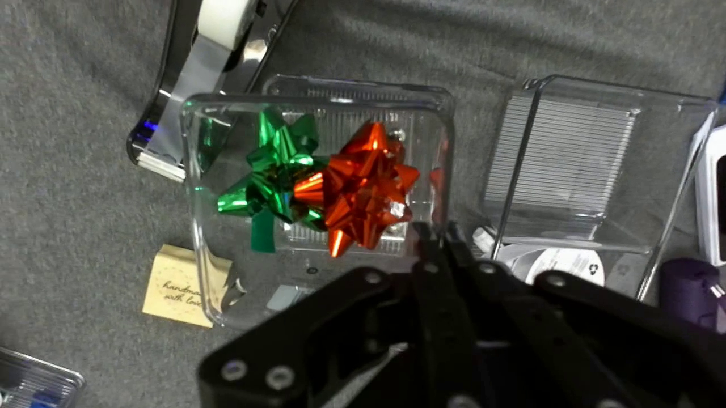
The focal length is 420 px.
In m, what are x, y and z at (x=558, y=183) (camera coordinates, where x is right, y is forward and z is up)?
(0.159, 0.339, 0.018)

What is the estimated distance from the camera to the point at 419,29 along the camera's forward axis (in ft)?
0.94

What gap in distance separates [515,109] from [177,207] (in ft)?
0.86

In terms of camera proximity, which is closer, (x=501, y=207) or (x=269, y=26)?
(x=269, y=26)

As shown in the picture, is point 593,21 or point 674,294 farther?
point 674,294

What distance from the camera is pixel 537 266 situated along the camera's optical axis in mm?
331

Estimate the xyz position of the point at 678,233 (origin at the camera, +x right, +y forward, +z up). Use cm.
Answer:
(27.7, 36.6, -2.4)

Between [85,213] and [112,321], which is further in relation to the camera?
[112,321]

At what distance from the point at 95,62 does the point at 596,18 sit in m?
0.34

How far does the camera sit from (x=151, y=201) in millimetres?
305

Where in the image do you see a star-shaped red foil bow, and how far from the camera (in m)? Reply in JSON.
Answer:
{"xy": [366, 190], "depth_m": 0.171}

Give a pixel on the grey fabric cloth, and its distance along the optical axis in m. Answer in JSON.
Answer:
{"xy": [74, 141], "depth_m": 0.286}

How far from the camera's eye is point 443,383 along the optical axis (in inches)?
2.86

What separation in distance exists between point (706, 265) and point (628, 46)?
0.685 feet

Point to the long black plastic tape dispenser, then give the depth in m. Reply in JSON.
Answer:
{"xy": [238, 79], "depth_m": 0.243}

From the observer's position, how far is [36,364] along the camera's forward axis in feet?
1.11

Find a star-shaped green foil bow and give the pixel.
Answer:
[272, 182]

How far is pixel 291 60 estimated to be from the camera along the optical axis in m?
0.28

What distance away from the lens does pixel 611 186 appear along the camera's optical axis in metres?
0.34

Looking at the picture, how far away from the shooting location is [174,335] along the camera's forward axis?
346 mm

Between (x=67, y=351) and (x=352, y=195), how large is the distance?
0.32 metres
